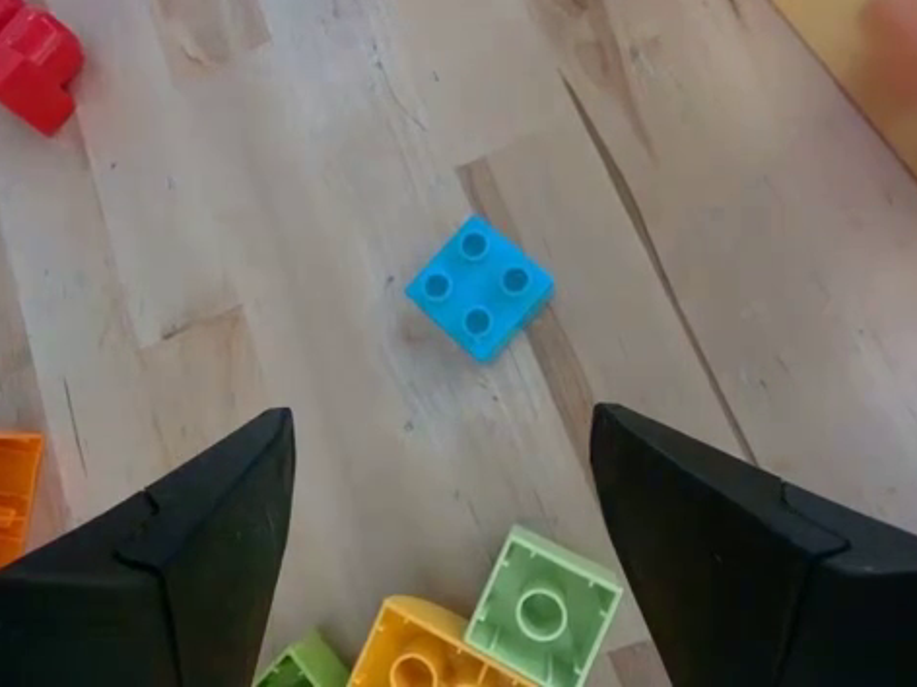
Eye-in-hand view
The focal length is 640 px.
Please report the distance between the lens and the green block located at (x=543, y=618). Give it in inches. 6.6
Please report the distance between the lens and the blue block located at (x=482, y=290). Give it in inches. 7.2
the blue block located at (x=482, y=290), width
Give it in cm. 3.4
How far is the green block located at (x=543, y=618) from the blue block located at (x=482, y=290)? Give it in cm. 9.1
